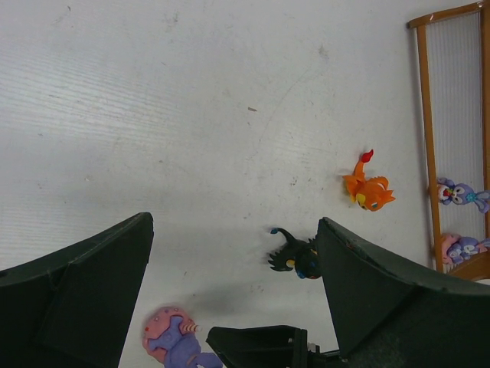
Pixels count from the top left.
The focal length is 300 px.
If the image is read out row by row starting from the top, is the black winged toy at 298,254 reached after the orange winged toy at 371,193? Yes
If the photo is rotated 90 degrees clockwise, which ends up farther left: the black winged toy at 298,254 or the orange winged toy at 371,193? The black winged toy
